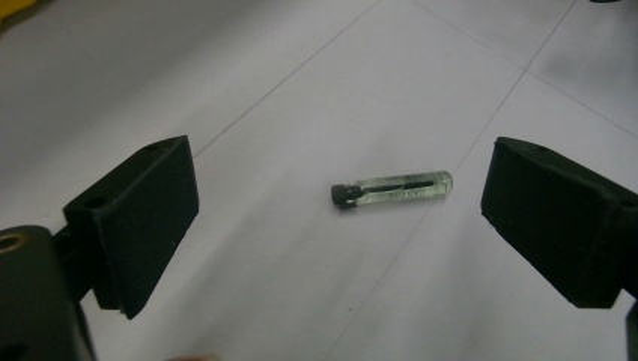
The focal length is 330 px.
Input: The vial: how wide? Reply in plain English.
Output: I'd say 1.0 centimeters.
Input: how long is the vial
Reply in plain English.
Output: That's around 5.3 centimeters.
